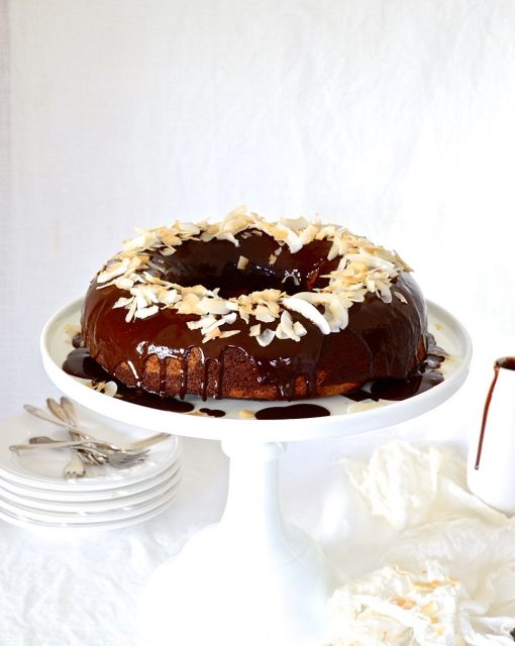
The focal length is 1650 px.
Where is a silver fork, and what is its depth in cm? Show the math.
Position in the image: (86, 446)
Edges: (10, 446), (143, 458)
Size in pixels = √((143 - 10)² + (458 - 446)²) = 134 px
Physical size ≈ 11.8 cm
Depth = focal length · physical size / size in pixels = 1650 · 11.8 / 134 = 145.3 cm
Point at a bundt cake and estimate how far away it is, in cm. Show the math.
Position in the image: (254, 311)
Edges: (82, 311), (424, 311)
Size in pixels = 424 - 82 = 342 px
Physical size ≈ 25.5 cm
Depth = focal length · physical size / size in pixels = 1650 · 25.5 / 342 = 123.0 cm
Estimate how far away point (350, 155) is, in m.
1.68
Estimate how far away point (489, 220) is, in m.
1.66
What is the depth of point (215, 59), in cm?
166.5
